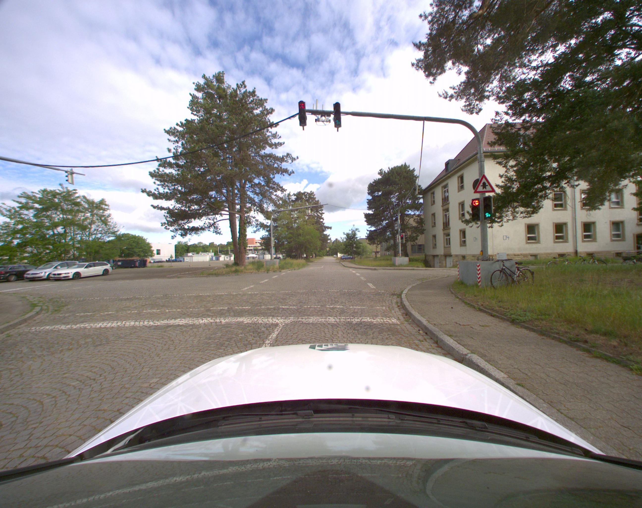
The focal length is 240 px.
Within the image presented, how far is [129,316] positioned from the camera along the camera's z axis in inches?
268

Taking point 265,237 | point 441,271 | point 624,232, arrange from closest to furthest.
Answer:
1. point 441,271
2. point 624,232
3. point 265,237

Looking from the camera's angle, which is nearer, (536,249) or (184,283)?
(184,283)

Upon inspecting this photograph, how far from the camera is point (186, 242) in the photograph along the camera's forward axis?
27706 mm

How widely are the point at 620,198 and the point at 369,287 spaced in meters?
34.3

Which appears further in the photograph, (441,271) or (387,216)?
(387,216)

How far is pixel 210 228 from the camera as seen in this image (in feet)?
101

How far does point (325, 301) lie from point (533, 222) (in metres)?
29.4

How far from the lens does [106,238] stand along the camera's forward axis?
32.9m

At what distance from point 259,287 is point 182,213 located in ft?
48.6

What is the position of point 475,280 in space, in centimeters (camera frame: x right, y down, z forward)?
(506, 92, 810)

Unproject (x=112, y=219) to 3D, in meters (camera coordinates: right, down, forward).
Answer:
(-29.15, -4.47, 32.81)

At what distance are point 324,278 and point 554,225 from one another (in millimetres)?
27381

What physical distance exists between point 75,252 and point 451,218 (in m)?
46.9

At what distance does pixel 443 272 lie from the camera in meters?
17.3

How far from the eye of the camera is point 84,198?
104ft

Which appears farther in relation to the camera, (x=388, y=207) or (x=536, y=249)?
(x=388, y=207)

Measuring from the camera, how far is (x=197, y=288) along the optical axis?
1274 cm

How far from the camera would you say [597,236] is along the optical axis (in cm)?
2587

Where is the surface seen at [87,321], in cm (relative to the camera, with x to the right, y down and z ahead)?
(-642, 183, 649)

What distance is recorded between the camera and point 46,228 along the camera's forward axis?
2590 cm

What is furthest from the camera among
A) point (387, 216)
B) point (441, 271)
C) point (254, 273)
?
point (387, 216)

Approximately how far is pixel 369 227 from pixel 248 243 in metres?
24.6
